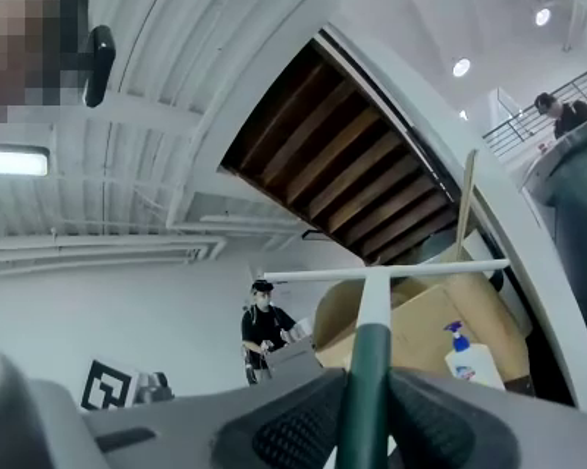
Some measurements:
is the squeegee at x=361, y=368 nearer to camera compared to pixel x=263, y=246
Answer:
Yes
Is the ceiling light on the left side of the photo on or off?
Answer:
On
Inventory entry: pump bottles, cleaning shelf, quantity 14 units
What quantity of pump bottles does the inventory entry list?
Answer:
14 units
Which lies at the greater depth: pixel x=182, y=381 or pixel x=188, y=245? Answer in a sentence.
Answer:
That's pixel x=188, y=245.
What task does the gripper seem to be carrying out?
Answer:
It seems to be holding up a T-shaped tool with a green handle, perhaps for wiping or cleaning.
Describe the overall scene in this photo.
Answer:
A gripper holds a T-shaped tool in a white, high-ceilinged indoor space, seen through a strongly distorted wide-angle view. A person in dark clothes, a cap and a face mask stands in the background, and another dark-haired person is at the upper right near a railing. Cardboard, a pump bottle and a black-and-white square marker are also visible.
